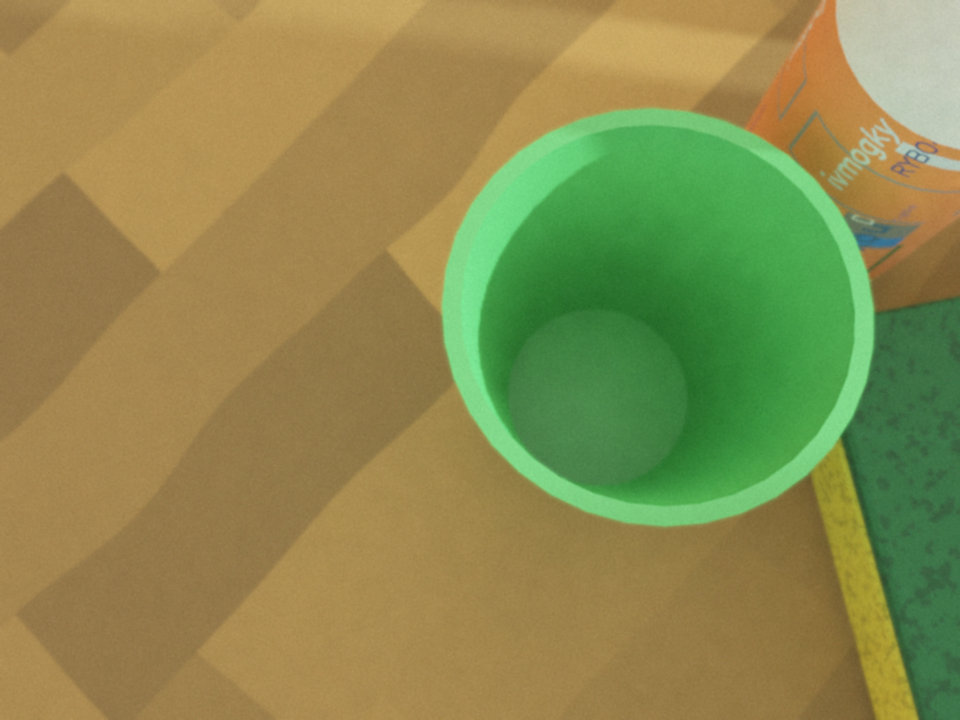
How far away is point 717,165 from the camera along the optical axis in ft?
0.571

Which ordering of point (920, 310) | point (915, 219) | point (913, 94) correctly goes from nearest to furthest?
point (913, 94)
point (915, 219)
point (920, 310)

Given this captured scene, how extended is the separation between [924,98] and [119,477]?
186mm

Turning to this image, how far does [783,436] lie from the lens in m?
0.170

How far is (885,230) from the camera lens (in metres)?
0.195

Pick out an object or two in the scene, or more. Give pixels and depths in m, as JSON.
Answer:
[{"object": "cup", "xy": [658, 317], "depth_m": 0.234}]

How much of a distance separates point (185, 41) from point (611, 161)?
0.138 metres

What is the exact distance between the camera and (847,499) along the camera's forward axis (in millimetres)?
217

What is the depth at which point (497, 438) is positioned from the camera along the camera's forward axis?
156mm

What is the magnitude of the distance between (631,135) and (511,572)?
10.9cm

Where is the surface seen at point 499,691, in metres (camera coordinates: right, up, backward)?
(0.004, -0.075, -0.226)

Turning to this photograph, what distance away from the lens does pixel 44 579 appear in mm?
231

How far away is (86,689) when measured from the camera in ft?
0.741

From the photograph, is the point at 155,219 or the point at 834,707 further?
the point at 155,219

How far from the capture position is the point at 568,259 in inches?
8.33

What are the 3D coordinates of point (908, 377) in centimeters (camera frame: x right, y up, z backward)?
(9.1, -0.4, -21.2)

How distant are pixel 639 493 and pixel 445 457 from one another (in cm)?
6.0

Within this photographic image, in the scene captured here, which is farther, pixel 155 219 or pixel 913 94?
pixel 155 219
